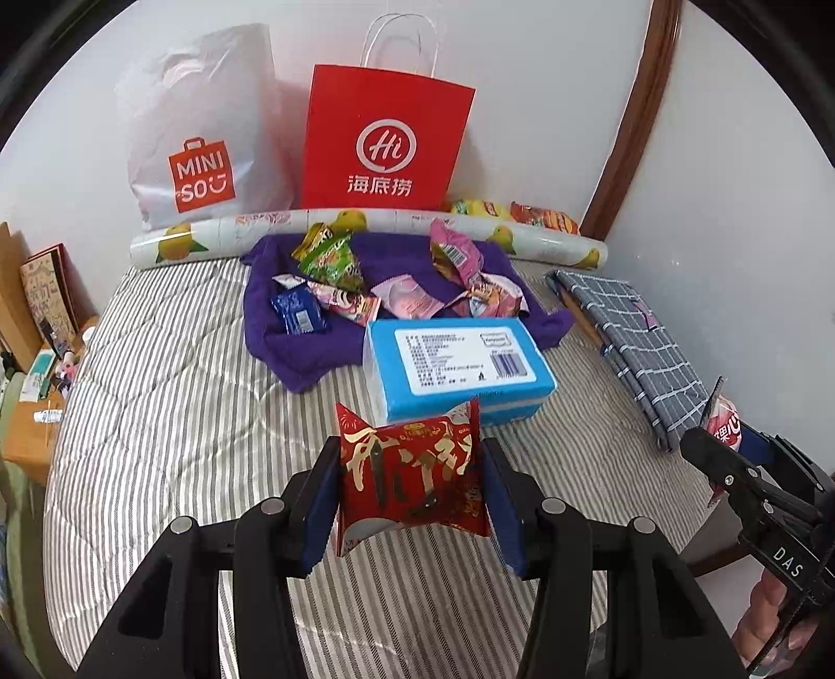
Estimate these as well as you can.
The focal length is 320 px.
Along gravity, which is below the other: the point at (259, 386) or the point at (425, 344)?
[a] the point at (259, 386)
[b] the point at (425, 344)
[a] the point at (259, 386)
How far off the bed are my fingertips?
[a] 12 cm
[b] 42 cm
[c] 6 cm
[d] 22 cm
[a] 12 cm
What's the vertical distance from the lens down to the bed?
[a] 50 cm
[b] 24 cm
[b] 24 cm
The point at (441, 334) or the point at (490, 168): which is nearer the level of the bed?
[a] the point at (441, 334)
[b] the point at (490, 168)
[a] the point at (441, 334)
